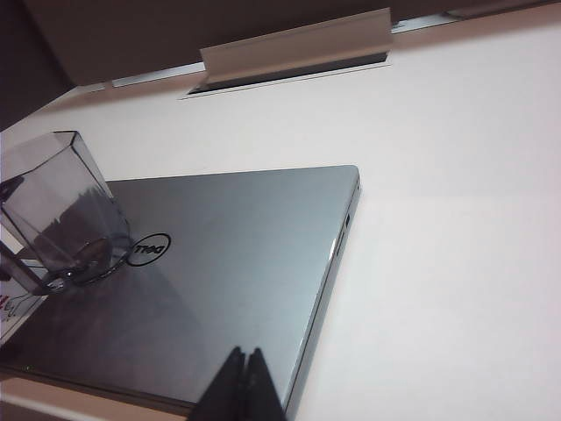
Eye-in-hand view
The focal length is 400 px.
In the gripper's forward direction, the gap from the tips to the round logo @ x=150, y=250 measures 20.3 cm.
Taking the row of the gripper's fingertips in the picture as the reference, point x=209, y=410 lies below it.
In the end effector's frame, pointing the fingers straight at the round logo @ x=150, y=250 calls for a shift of 10.9 cm left and 12.3 cm down.
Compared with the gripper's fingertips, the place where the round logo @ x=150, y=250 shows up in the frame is higher.
